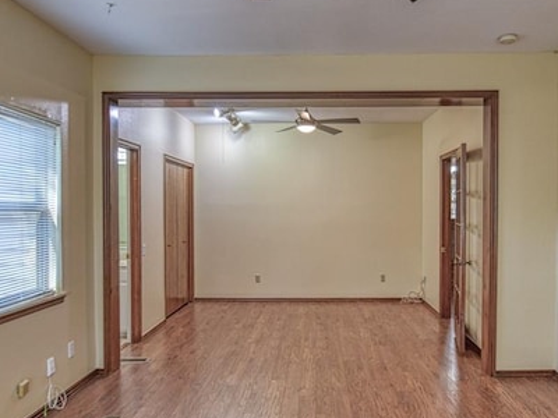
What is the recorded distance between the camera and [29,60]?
3034mm

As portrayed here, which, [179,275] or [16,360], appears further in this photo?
[179,275]

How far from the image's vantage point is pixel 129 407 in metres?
3.24

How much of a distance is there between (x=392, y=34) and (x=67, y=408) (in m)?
3.54

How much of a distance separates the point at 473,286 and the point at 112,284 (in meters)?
3.44

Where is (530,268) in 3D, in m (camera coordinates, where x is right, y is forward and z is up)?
(2.10, 3.65, -0.49)

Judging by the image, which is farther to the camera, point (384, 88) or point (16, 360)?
point (384, 88)

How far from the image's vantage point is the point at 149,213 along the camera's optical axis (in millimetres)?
5214

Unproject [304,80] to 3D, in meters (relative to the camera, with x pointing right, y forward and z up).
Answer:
(0.22, 3.78, 1.08)

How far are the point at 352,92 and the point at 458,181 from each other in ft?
6.53

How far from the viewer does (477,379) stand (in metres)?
3.60

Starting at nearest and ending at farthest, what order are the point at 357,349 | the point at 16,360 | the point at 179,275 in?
the point at 16,360
the point at 357,349
the point at 179,275

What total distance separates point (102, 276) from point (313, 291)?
3592 mm

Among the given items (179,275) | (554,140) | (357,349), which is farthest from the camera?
(179,275)

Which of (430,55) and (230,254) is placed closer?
(430,55)

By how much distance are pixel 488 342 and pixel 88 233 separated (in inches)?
135

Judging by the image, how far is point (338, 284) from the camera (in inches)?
265

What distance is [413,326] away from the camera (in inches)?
206

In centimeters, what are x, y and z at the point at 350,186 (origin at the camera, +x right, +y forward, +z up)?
(109, 671, 35)

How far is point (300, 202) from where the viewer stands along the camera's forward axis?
6.77 metres

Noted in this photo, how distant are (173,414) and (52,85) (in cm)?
245

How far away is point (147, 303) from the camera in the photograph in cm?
509

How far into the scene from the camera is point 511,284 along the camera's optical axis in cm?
366
